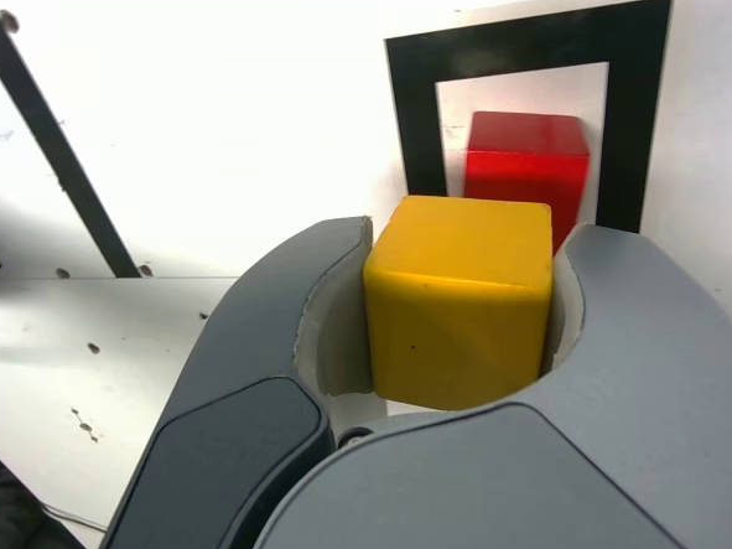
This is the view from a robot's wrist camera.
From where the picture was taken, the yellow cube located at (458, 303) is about 9.9 centimeters away.
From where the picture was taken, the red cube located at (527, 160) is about 15.5 centimeters away.
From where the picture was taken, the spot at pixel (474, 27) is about 17.2 centimeters away.
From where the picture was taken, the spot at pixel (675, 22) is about 15.7 centimeters away.
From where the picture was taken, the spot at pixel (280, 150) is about 22.0 centimeters away.
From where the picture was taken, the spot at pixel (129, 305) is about 31.0 centimeters away.
